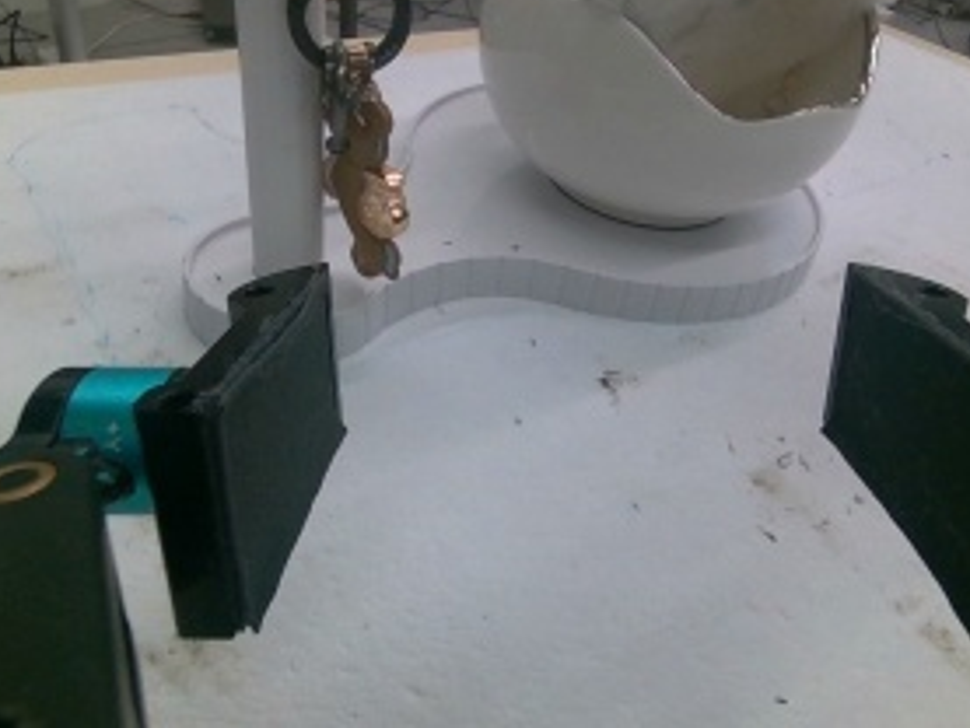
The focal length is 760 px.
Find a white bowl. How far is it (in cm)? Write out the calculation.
Location: (663, 162)
Opposite edges: (484, 5), (832, 155)
Apparent size = √((832 - 484)² + (155 - 5)²) = 379 px
Actual size ≈ 12.4 cm
Depth = focal length × actual size / apparent size = 760 × 12.4 / 379 = 24.9 cm
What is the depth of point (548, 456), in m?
0.200
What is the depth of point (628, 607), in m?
0.168
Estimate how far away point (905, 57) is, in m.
0.570
